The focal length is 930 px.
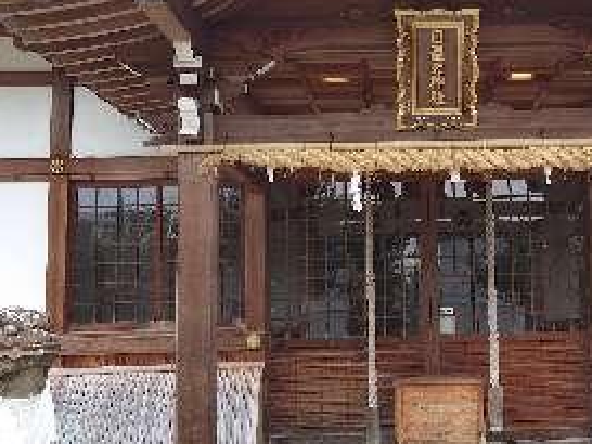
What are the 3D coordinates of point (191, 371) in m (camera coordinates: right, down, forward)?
(-0.74, 1.10, 7.15)

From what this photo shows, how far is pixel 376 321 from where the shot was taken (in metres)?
9.97

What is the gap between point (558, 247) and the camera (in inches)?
385

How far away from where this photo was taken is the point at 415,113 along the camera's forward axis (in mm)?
6937

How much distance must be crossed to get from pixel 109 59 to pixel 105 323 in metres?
3.14

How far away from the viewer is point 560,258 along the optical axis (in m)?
9.78

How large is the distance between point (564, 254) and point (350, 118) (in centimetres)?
379

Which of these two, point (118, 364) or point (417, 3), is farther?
point (118, 364)

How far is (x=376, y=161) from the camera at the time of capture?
7009 mm

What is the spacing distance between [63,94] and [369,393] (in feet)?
14.4

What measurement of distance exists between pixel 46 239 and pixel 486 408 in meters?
4.73

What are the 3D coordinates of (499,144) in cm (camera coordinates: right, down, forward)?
(153, -59, 687)

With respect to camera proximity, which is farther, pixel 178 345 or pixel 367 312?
pixel 367 312

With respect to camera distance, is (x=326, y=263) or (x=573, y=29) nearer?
(x=573, y=29)

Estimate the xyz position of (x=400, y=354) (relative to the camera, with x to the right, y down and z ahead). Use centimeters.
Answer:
(111, 140, 989)

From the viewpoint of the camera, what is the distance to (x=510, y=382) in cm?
976

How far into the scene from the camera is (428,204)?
9876 millimetres

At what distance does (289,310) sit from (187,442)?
10.3 feet

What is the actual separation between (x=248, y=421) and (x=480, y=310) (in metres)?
2.65

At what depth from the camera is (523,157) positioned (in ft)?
22.6

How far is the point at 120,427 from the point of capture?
371 inches
